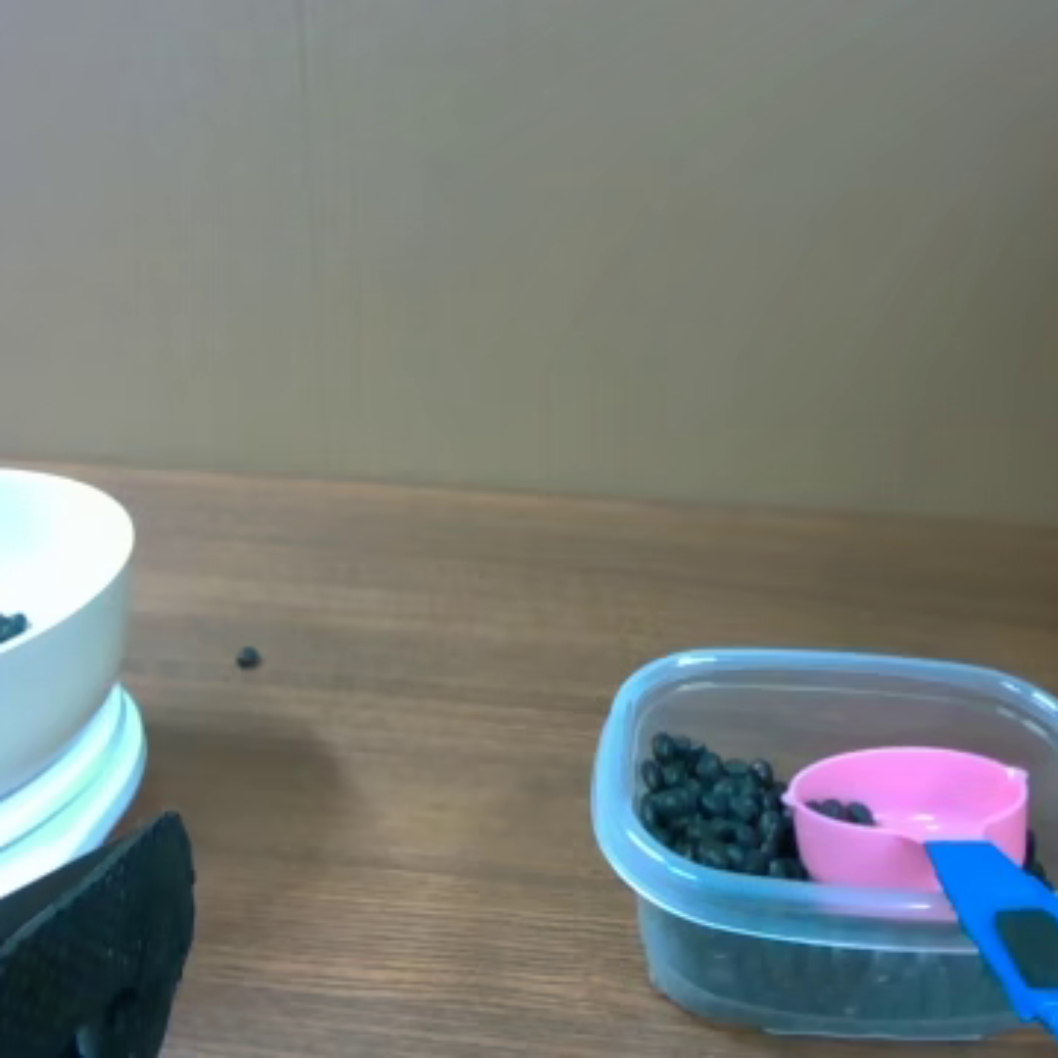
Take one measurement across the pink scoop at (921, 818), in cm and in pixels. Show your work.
True size ≈ 7.2 cm
Edge pixels: (794, 818), (1024, 818)
Size in pixels = 1024 - 794 = 230 px
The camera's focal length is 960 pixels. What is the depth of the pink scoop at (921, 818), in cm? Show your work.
Distance = focal length * true size / size in pixels = 960 * 7.2 / 230 = 30.1 cm
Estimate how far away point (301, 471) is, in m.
0.64
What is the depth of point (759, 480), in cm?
63.6
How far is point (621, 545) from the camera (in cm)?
57.7
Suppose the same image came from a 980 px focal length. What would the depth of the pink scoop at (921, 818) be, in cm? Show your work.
Distance = focal length * true size / size in pixels = 980 * 7.2 / 230 = 30.7 cm
